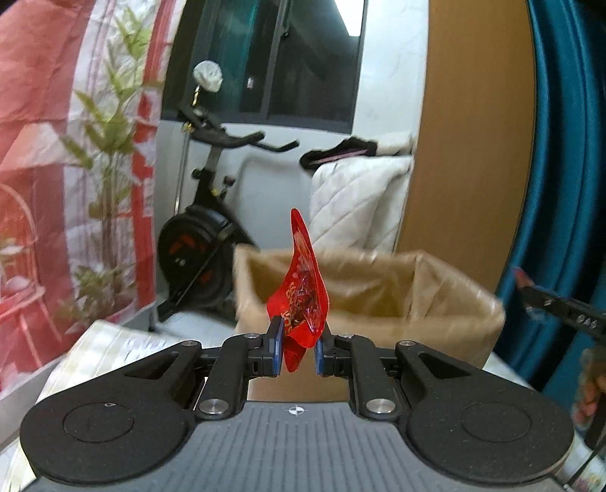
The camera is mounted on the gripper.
(1) What's the camera's distance to pixel [254, 14]?
Solution: Around 132 cm.
(2) Is the distance from the camera to pixel [116, 103] smaller than the distance from the camera to pixel [533, 153]?
Solution: No.
(3) Okay, pixel [419, 338] versus pixel [367, 59]: which one's closer to the camera?
Solution: Pixel [419, 338].
